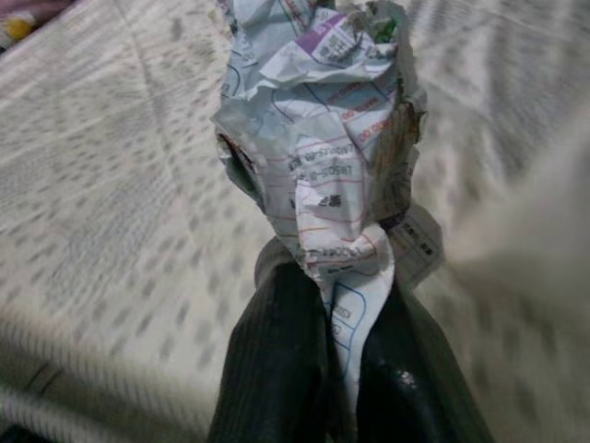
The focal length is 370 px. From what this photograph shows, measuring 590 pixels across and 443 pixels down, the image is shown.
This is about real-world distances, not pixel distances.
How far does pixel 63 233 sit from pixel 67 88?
220mm

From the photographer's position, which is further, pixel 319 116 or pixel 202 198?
pixel 202 198

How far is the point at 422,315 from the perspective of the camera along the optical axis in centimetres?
6.4

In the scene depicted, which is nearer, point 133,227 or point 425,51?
point 133,227

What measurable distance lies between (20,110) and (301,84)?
0.42 metres

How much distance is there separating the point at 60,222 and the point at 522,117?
0.29 meters

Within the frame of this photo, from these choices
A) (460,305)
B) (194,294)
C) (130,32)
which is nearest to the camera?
(460,305)

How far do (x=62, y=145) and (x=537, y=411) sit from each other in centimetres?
35.1

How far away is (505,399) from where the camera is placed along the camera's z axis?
0.13 m

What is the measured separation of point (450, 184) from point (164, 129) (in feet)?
0.69

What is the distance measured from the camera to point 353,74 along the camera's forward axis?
0.07 meters

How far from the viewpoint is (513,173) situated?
0.19 meters

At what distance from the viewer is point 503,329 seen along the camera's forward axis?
142 mm

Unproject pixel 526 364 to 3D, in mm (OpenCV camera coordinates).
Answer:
(84, 52, 135)

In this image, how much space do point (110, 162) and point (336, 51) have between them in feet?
0.83

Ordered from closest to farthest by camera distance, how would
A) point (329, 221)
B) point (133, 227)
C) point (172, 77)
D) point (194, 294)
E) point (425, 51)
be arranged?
point (329, 221)
point (194, 294)
point (133, 227)
point (425, 51)
point (172, 77)

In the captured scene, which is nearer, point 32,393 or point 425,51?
point 32,393

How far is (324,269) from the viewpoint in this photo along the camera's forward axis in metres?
0.06

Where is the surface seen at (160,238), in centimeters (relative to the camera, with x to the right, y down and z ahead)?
(-7.5, 1.1, 21.4)

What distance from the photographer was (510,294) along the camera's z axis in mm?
147

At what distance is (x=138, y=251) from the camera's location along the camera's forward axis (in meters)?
0.21

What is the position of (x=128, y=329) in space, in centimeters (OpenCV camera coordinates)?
(-7.9, 5.3, 18.2)

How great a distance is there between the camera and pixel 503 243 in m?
0.16
